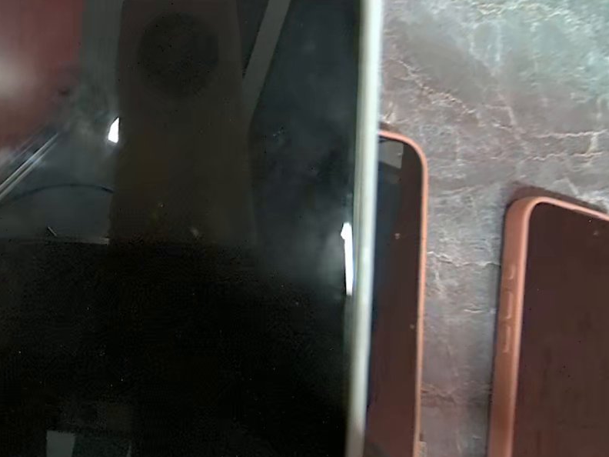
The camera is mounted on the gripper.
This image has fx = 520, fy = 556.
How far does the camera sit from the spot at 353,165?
82 mm
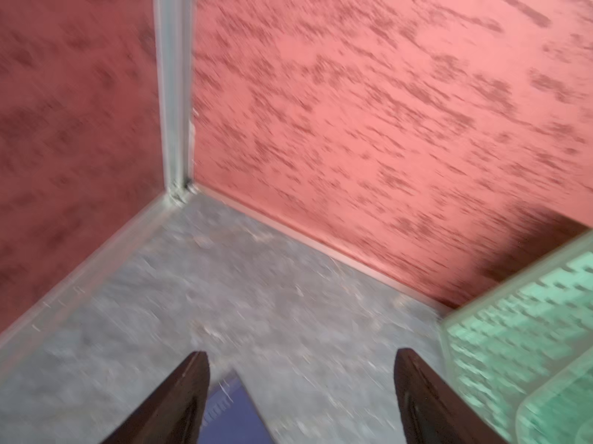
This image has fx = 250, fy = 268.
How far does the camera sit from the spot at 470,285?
470 mm
